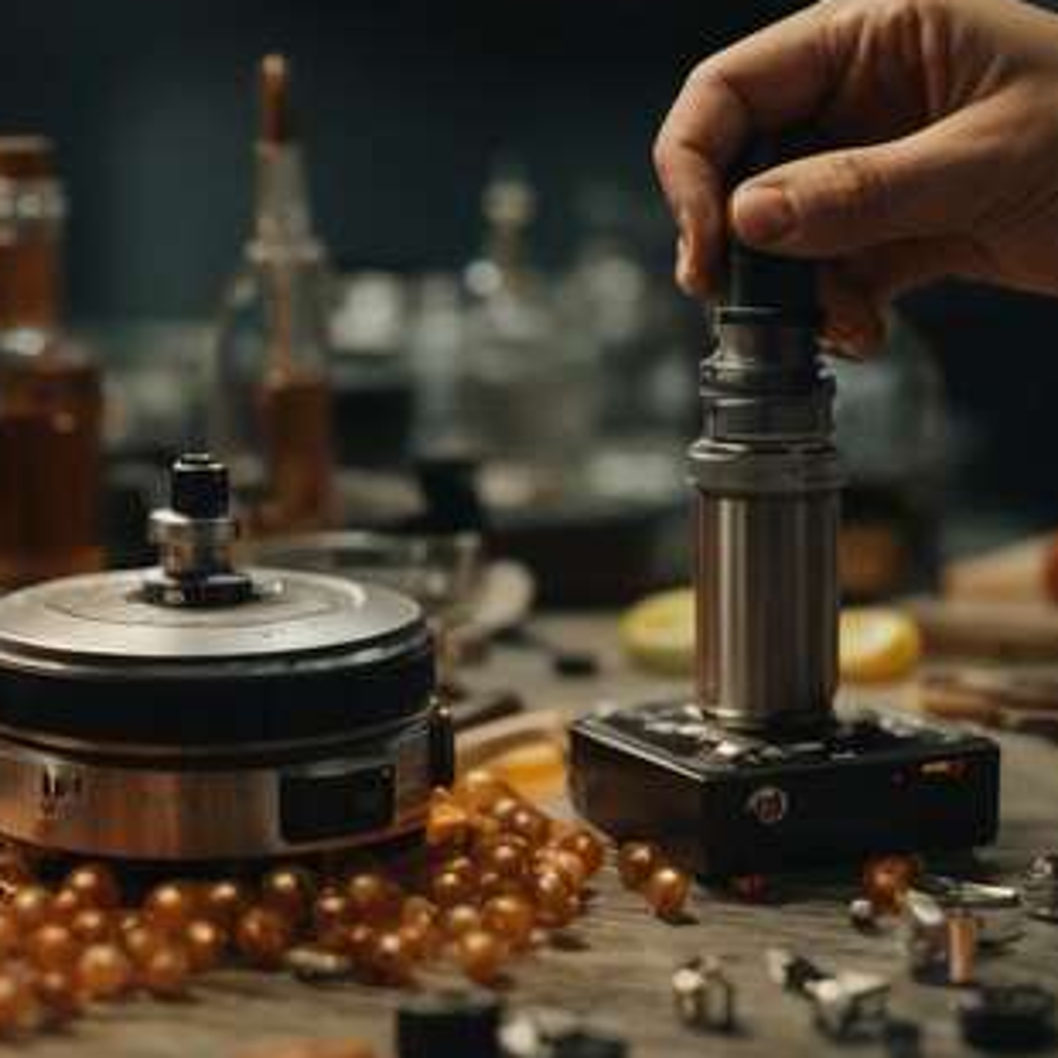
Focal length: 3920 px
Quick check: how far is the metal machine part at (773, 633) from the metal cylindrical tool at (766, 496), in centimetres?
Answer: 3.8 centimetres
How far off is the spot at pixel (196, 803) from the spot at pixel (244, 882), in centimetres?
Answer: 2.8 centimetres
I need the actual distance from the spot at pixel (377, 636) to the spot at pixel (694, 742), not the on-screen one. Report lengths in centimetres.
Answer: 10.6 centimetres
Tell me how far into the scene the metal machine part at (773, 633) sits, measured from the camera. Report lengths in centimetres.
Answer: 109.2 centimetres
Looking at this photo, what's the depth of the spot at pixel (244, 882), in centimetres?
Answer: 103.1 centimetres
